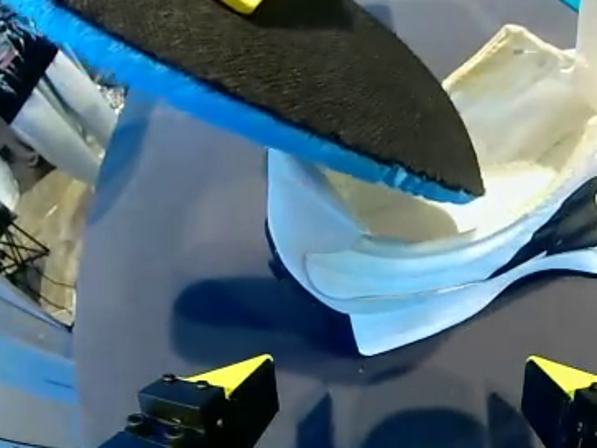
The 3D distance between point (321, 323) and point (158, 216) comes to 17.6cm.
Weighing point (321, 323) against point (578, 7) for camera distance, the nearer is point (321, 323).
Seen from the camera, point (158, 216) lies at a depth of 28.7cm.
